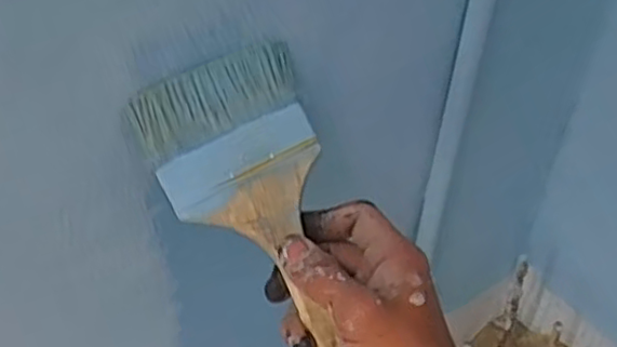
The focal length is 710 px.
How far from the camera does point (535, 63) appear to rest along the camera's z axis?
2.162 feet

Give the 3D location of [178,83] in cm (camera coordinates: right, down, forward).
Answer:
(-7.1, -4.9, 39.4)

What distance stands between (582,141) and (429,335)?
37.6cm

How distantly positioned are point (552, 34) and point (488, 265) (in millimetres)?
258

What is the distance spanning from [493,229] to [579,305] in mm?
115

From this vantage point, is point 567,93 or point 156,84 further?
point 567,93

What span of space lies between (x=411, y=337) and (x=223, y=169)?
0.463 ft

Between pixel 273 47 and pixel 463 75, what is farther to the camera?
pixel 463 75

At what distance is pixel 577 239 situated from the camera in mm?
707

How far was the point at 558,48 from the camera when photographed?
2.097 ft

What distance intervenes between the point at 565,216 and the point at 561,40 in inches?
7.09

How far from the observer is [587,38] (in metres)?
0.620

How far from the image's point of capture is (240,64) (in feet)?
1.340

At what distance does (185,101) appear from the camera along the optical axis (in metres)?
0.397

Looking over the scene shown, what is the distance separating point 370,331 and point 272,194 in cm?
10.1

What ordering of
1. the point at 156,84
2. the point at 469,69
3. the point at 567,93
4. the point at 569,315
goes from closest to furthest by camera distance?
the point at 156,84 < the point at 469,69 < the point at 567,93 < the point at 569,315

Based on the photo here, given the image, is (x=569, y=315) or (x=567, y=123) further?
(x=569, y=315)

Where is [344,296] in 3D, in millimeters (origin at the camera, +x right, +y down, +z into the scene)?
(18, 63, 364)

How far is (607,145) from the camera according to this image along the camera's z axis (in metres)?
0.653

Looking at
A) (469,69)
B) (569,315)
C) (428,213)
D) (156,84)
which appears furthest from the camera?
(569,315)

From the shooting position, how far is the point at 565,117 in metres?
0.665

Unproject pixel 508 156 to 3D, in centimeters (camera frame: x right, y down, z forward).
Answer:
(20.2, -1.7, 72.1)

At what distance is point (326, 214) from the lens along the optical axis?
416 mm
